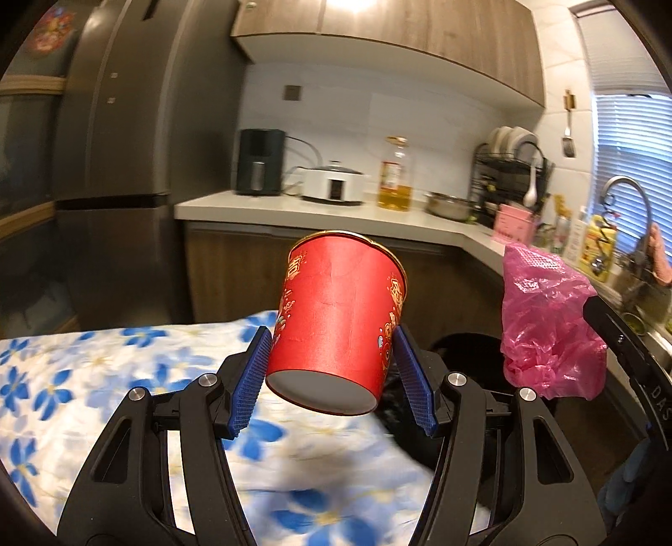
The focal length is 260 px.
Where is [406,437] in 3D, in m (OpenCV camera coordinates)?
(0.097, 0.225, 0.274)

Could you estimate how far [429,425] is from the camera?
6.2 centimetres

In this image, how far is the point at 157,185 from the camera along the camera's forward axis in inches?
23.95

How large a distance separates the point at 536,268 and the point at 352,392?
0.136 metres

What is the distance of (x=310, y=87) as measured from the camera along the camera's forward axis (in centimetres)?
108.8

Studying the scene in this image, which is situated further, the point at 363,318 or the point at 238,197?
the point at 238,197

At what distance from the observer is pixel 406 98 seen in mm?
1114

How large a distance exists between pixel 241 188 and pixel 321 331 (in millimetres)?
1055

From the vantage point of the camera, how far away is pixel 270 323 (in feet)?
1.576

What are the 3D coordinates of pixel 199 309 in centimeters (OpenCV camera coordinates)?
(-52.2, 16.4, 89.6)

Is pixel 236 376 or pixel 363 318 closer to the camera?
pixel 236 376

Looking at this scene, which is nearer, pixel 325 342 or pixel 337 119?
pixel 325 342

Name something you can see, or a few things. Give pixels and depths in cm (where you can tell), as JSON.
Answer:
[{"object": "grey fridge", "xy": [126, 168], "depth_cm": 55.9}, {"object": "red paper cup", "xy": [336, 324], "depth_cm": 10.4}, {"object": "blue-flowered cloth", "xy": [105, 378]}]

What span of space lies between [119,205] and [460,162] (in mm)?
1608

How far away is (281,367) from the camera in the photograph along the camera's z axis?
0.094 m

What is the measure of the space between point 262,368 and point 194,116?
95.9 centimetres

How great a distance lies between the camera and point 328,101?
111.9cm

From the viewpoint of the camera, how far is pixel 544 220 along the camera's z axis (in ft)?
2.994
